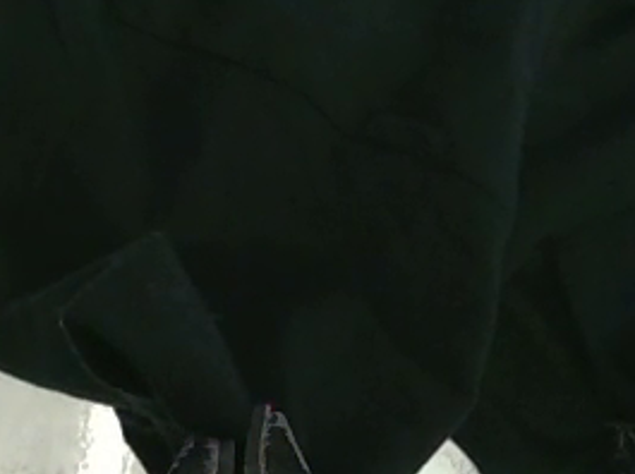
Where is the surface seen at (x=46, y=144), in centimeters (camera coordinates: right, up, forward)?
(-7.8, 2.6, 26.8)

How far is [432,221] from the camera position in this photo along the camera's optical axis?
31.4 centimetres

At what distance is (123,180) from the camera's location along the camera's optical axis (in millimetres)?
275

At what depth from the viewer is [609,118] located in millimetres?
363

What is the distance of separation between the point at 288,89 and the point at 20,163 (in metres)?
0.086

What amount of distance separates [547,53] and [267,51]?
11.3cm

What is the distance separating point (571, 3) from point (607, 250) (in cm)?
9.4

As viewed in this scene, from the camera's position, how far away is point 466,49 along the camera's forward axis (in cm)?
31.7

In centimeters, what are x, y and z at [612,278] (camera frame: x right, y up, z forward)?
(11.3, -1.7, 37.2)

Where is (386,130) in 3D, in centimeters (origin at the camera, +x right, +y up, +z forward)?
(2.2, 3.4, 31.0)

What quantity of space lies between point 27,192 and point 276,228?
78 millimetres

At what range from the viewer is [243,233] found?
29.5 centimetres

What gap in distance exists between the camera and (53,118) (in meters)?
0.268

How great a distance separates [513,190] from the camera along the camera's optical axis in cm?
32.3

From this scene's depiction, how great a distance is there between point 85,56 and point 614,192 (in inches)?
8.07

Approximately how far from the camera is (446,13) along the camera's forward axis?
1.045 ft

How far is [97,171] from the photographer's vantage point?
0.272m

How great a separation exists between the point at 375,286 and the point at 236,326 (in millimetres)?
50
